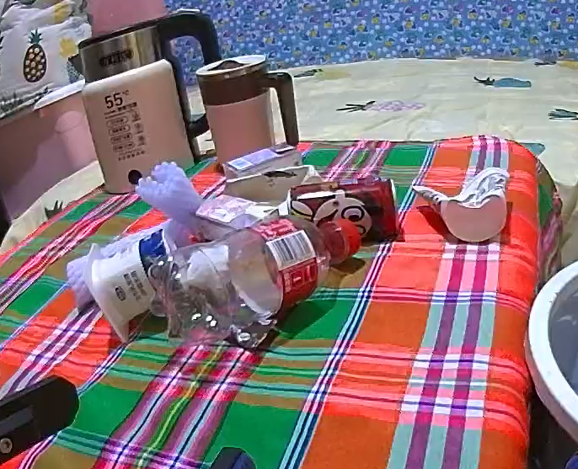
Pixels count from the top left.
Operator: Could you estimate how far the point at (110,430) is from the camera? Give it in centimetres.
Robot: 28.1
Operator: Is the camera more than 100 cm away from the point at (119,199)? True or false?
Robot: false
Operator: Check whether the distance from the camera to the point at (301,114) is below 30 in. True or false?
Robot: false
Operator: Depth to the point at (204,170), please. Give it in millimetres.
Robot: 687
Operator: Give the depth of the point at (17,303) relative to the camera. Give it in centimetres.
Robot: 46.1
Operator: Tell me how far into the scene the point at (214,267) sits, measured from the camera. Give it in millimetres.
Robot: 343
